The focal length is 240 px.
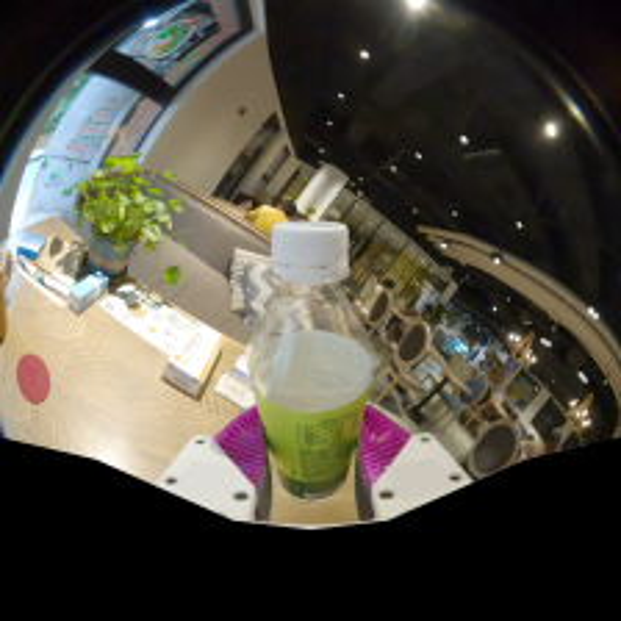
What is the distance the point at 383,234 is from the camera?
19.086 ft

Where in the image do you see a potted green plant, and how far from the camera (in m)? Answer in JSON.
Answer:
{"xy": [126, 200], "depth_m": 0.337}

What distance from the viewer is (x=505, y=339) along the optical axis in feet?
15.10

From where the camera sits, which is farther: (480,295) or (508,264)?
(480,295)

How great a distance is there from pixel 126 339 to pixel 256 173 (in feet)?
15.72

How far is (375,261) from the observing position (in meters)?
5.98

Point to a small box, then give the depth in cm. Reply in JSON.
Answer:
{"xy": [195, 361], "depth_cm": 39.0}

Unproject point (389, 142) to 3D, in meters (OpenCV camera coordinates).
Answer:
(1.269, -2.727, 3.117)

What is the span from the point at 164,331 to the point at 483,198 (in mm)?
3936

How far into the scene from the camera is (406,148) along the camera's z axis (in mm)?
2940

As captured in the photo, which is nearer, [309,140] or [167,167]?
[167,167]

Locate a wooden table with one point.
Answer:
(98, 375)

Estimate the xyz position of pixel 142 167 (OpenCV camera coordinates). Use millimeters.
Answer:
(-1283, -1072, 1231)

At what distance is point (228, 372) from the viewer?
0.49 m

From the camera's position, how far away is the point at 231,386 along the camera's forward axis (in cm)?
46.4

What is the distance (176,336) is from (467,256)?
550.7 centimetres

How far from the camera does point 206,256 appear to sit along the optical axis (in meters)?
1.37

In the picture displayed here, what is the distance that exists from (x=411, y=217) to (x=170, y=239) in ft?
18.77

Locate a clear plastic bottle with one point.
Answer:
[311,375]

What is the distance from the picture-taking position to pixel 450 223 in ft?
13.86

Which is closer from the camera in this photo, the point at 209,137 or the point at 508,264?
the point at 209,137
